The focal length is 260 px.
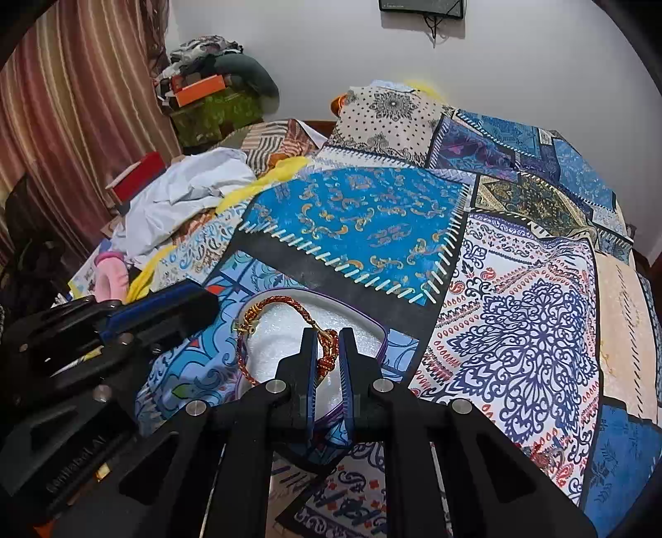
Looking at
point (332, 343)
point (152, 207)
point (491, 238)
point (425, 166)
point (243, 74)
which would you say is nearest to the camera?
point (332, 343)

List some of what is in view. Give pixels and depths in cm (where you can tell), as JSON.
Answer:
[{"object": "quilt", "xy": [517, 323], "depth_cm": 13.7}, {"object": "red-and-gold braided bangle", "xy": [265, 308]}, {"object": "white tray", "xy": [360, 327], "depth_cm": 16.0}]

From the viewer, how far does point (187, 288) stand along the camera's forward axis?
11.3 centimetres

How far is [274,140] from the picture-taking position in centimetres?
86.8

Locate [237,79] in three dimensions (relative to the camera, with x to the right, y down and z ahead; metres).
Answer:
(-0.494, -1.129, 1.110)

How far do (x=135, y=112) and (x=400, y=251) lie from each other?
179.7cm

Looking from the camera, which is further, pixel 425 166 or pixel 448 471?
pixel 425 166

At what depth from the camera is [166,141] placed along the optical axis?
1.29m

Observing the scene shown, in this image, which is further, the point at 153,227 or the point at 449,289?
the point at 153,227

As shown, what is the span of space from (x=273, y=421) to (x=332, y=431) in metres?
0.10

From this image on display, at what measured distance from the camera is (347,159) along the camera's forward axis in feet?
1.58

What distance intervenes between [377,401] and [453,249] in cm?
19.1

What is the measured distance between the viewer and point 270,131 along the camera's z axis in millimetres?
890

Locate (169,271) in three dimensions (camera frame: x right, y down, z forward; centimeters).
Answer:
(-20.1, -0.3, 29.4)

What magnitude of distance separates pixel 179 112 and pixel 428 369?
1701mm

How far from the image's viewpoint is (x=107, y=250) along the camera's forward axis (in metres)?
0.59

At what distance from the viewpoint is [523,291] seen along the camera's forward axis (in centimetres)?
16.7

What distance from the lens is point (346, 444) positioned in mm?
125
